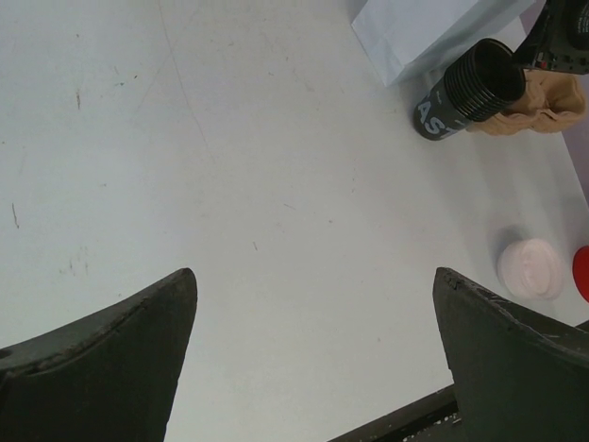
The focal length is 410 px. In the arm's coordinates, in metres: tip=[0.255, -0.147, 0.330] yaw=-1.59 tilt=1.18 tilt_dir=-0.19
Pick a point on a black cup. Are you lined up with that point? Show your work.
Black cup: pixel (479, 87)
Going straight down, the gripper lands at: (202, 318)
Error right in the image ≈ 0.294 m
Error up in the image ≈ 0.275 m
Image right, in the arm's axes = (cos(yaw), sin(yaw)) = (cos(-1.59), sin(-1.59)) = (-0.019, -1.000)
Image up, in the arm's axes = (-sin(yaw), cos(yaw)) = (1.000, -0.019)
Move = error right × image right + error up × image up = 0.294 × (-0.019, -1.000) + 0.275 × (1.000, -0.019) = (0.269, -0.299) m
New position = tip + move = (0.255, -0.147) + (0.269, -0.299) = (0.524, -0.446) m
Length of the move = √(0.269² + (-0.299)²) = 0.402 m
Lined up (within 0.02 m)? 0.402 ≥ 0.02, so no
